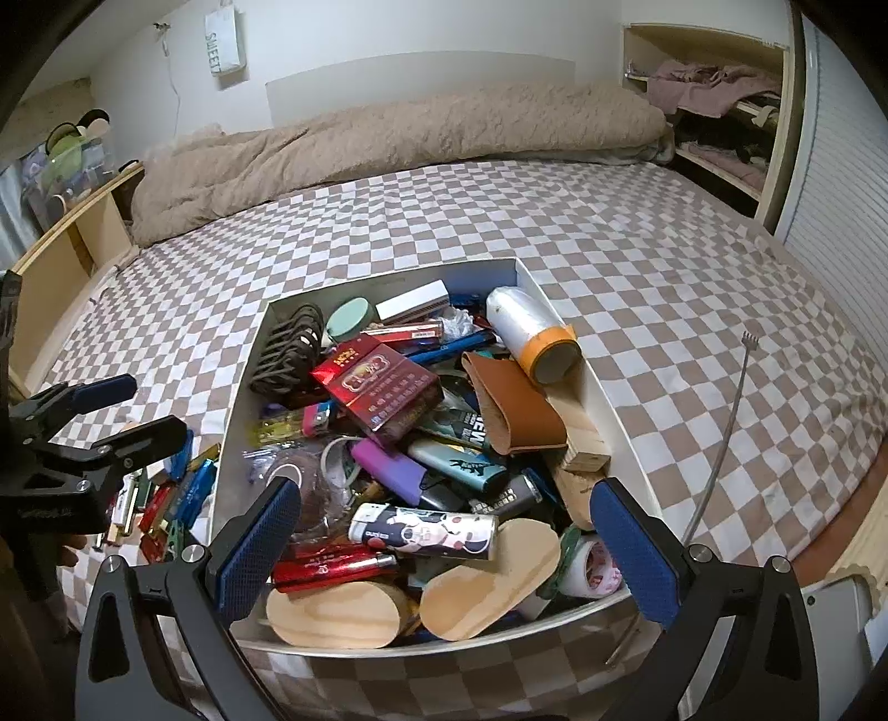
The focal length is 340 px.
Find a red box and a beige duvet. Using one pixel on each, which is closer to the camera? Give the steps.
Red box: pixel (381, 386), depth ≈ 22.2 cm
Beige duvet: pixel (208, 178), depth ≈ 74.9 cm
Comparison: 22.2 < 74.9
Closer to the camera: red box
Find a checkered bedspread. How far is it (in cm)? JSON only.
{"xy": [658, 276], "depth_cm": 47.3}
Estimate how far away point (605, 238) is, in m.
0.550
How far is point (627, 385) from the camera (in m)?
0.341
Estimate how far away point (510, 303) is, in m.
0.260
